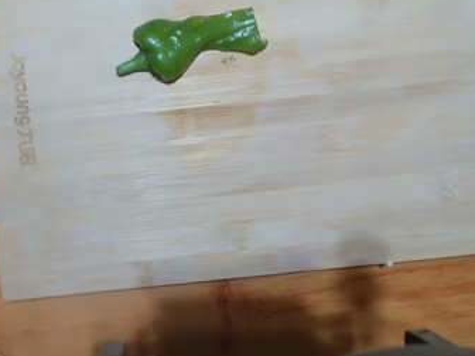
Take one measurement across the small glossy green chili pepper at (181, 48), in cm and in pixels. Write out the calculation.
Actual size ≈ 7.8 cm
Edges: (137, 54), (261, 38)
Size in pixels = sqrt((261 - 137)^2 + (54 - 38)^2) = 125 px
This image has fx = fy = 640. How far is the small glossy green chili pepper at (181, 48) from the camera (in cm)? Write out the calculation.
Depth = focal length * actual size / size in pixels = 640 * 7.8 / 125 = 39.9 cm
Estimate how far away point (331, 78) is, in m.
0.41
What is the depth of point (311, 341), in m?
0.42
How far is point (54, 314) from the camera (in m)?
0.43
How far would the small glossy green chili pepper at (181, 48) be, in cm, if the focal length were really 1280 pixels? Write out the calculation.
Depth = focal length * actual size / size in pixels = 1280 * 7.8 / 125 = 79.9 cm
